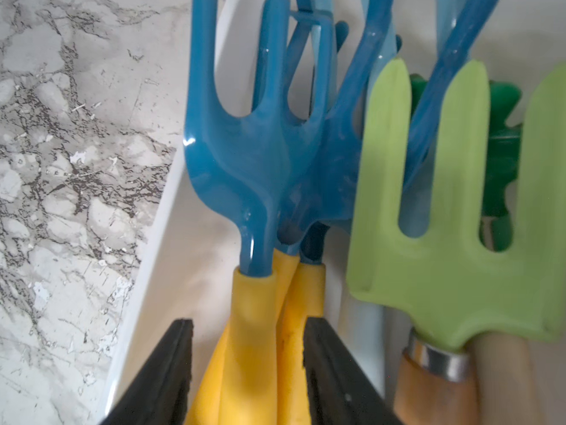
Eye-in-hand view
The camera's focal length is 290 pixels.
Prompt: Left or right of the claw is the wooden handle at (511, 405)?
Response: Right.

